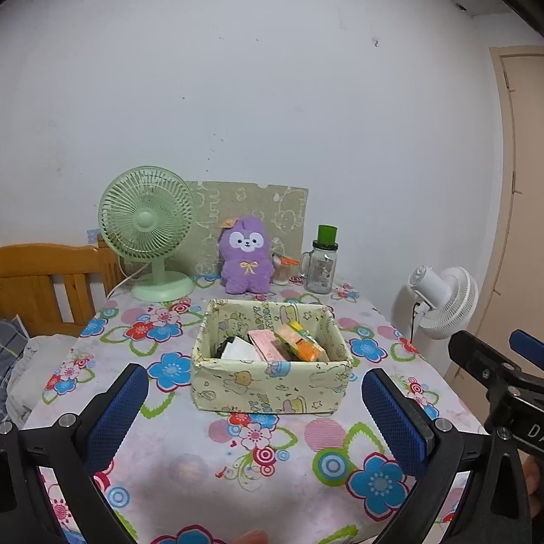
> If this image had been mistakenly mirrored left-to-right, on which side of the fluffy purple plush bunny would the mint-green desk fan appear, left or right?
right
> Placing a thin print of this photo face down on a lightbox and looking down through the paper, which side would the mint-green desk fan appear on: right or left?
right
